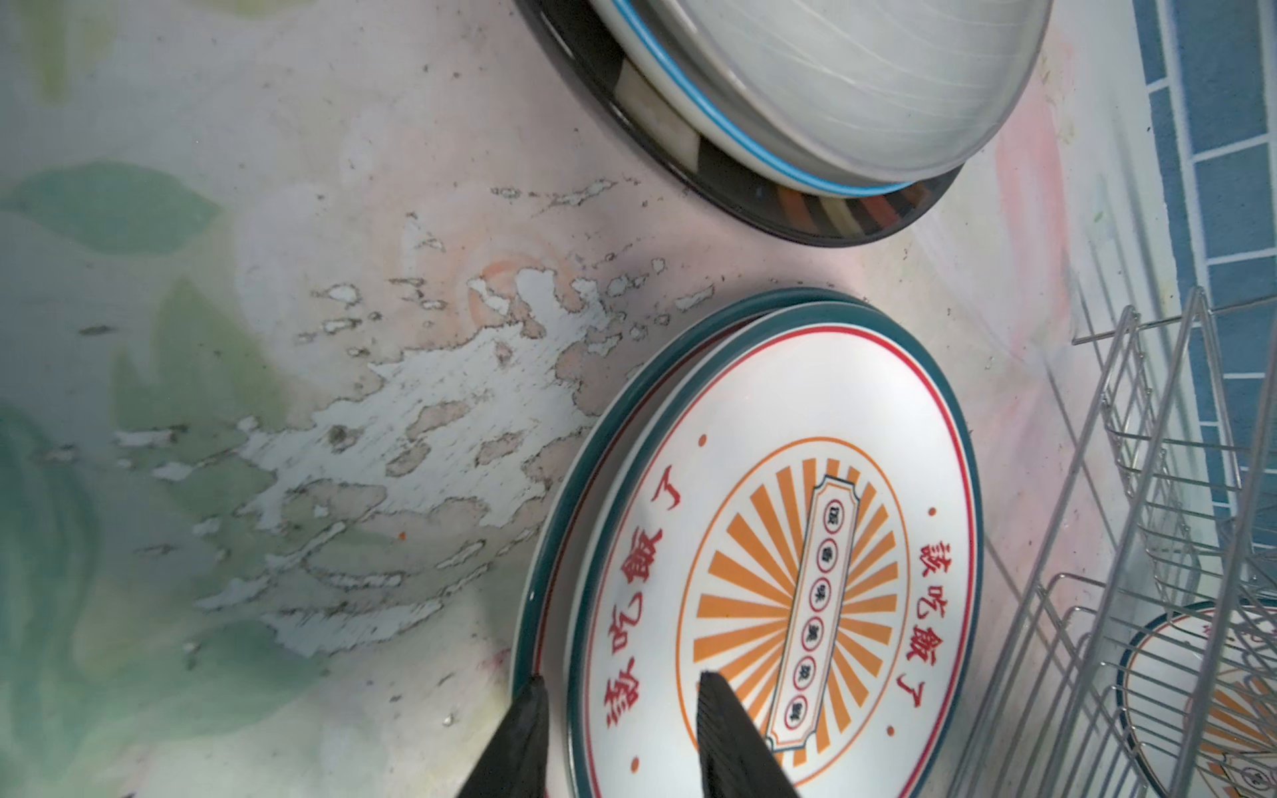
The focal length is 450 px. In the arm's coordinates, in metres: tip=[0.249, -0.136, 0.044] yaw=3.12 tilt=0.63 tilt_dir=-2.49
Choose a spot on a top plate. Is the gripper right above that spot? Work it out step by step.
Top plate: at (795, 552)
Where the gripper would land: (581, 654)
Gap right in the image ≈ 0.085 m
Gap up in the image ≈ 0.007 m
Image right, in the arm's axes = (cos(yaw), sin(yaw)) = (cos(3.12), sin(3.12)) = (-1.000, 0.022)
Image up, in the arm's axes = (-sin(yaw), cos(yaw)) = (-0.022, -1.000)
Move = gap right · image right + gap up · image up = 0.085 · (-1.000, 0.022) + 0.007 · (-0.022, -1.000) = (-0.085, -0.005) m
Goal = tip + move = (0.249, -0.136) + (-0.085, -0.005) = (0.164, -0.141) m
Distance to move = √((-0.085)² + (-0.005)²) = 0.085 m
Lined up (within 0.02 m)? 0.085 ≥ 0.02, so no
